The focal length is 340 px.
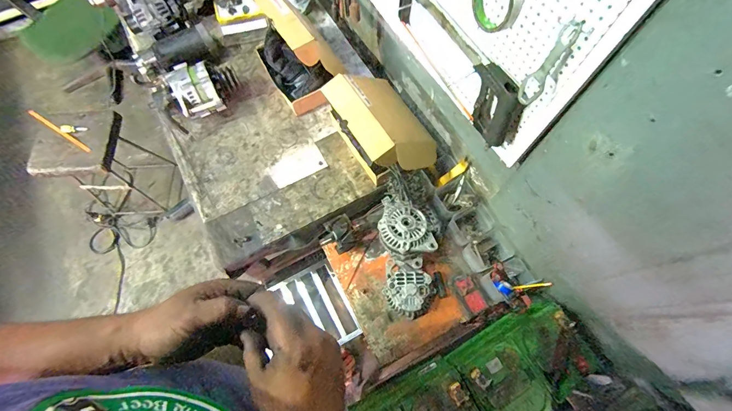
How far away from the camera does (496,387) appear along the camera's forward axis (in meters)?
0.778

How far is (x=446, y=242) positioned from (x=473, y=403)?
42.2 centimetres

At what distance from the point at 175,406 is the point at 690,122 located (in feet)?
2.104

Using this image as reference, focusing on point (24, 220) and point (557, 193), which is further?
point (24, 220)

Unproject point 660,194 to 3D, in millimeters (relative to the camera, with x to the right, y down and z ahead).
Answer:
(421, -15, 481)

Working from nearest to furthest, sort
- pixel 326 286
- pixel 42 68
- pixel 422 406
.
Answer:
pixel 422 406 → pixel 326 286 → pixel 42 68

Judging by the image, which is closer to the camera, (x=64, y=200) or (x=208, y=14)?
(x=208, y=14)

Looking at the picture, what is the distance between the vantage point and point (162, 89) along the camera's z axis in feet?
3.310

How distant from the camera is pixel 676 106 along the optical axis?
41.1 centimetres

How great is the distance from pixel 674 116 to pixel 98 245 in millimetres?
1921

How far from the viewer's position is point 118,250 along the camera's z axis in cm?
149.9

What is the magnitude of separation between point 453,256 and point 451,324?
0.196 m

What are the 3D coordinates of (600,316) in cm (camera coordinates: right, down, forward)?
(52.0, 24.6, 74.4)

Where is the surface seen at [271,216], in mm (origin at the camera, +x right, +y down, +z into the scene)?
(-277, 31, 989)

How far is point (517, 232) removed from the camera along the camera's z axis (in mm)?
897

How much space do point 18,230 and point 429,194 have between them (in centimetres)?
187.3

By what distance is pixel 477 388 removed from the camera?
773 mm

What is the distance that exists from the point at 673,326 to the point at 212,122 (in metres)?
1.239

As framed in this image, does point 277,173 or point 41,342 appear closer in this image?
point 41,342

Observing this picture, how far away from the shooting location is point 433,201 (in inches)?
40.30

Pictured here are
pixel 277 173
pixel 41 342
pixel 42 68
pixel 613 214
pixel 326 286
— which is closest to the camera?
pixel 41 342

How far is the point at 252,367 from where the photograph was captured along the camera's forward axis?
1.085ft

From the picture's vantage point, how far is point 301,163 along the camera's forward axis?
1.046 meters
